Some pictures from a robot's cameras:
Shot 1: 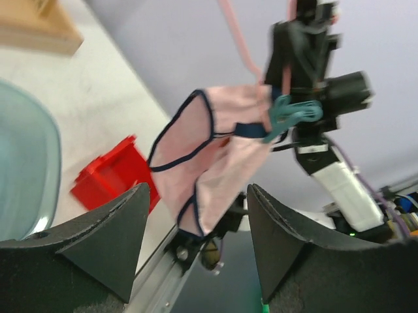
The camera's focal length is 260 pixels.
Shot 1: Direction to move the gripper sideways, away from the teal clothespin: left.
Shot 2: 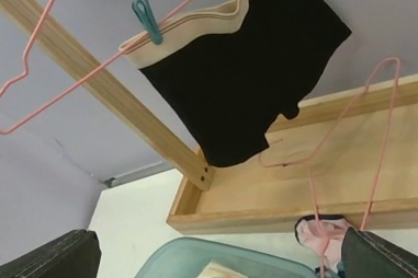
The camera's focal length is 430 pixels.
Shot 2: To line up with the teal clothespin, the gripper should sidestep left.
